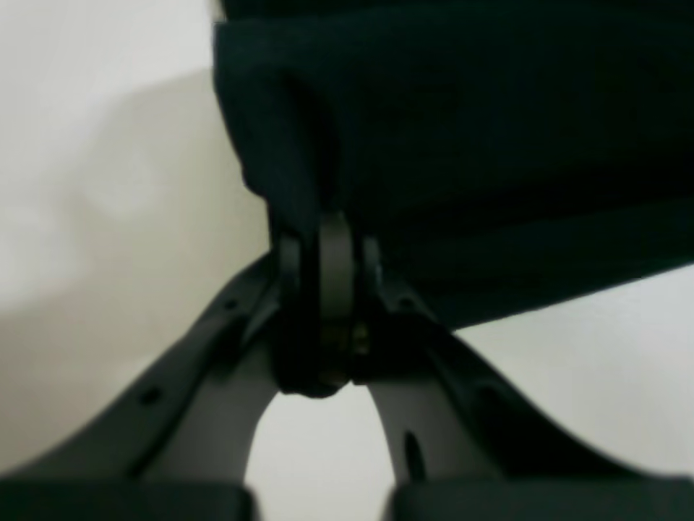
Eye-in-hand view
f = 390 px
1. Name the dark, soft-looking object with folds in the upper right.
A piece of fabric
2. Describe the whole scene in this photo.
A dark piece of cloth lies on a pale, plain surface, extending past the right side of the view. A dark two-fingered gripper reaches in from the bottom, with its tips together at the cloth's edge. The picture is slightly blurry and a soft shadow falls on the surface at the left.
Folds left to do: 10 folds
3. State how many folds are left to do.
There are 10 folds left to do.
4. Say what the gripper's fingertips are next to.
The edge of the dark cloth
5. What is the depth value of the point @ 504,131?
17.7 cm
